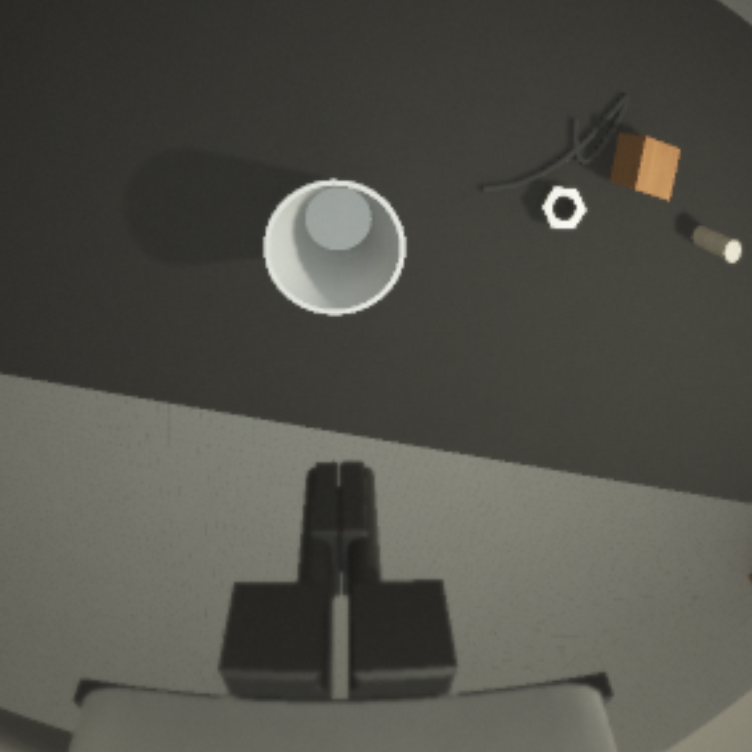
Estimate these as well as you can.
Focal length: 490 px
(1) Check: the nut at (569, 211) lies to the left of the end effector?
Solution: No
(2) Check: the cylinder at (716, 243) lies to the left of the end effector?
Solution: No
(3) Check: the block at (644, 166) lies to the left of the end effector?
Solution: No
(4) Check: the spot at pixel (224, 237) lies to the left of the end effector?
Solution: Yes
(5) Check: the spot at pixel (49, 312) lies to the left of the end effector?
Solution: Yes
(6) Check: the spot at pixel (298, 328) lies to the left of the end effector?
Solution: Yes
